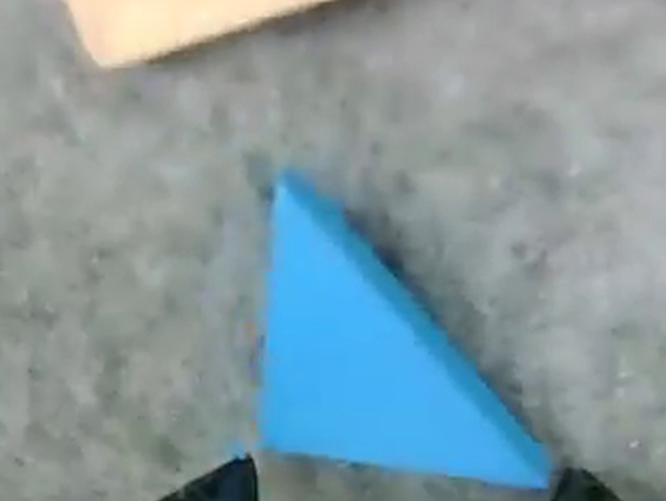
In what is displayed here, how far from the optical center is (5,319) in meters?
0.122

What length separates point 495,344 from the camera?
120mm

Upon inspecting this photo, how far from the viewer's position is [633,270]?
0.115 metres

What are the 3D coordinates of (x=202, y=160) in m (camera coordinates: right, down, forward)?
(-0.015, -0.010, 0.112)

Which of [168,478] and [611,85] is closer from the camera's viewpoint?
[611,85]

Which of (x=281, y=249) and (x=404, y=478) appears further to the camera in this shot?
(x=404, y=478)

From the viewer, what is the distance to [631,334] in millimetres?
119

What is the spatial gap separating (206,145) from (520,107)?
0.035 m

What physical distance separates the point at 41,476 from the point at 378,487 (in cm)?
4.7

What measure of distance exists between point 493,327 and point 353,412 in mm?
21

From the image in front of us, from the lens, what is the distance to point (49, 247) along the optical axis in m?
0.117

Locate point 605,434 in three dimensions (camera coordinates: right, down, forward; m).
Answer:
(0.035, 0.024, 0.125)

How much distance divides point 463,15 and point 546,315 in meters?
0.037

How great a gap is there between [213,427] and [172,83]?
4.6 cm

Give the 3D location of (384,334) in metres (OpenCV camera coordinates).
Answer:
(0.006, 0.010, 0.110)

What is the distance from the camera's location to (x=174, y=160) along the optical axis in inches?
4.42

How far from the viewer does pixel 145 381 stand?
124mm

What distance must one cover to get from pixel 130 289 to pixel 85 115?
2.2 cm

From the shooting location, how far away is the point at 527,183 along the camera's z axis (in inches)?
4.40

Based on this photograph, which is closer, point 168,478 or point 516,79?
point 516,79

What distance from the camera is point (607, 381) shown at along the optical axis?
12.1cm
